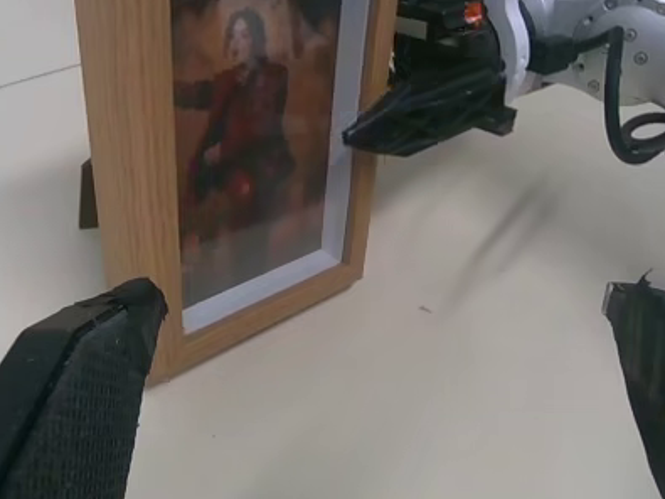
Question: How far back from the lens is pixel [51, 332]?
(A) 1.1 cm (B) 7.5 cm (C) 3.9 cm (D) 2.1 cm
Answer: B

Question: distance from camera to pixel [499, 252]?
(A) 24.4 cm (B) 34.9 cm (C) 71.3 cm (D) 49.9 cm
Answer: B

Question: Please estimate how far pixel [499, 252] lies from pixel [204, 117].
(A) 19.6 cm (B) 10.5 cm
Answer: A

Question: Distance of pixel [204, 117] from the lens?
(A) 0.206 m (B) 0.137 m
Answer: A

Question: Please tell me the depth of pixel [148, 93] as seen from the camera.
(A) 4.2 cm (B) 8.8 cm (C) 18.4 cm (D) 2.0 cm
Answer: C

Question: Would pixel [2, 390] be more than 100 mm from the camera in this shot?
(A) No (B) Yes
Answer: A

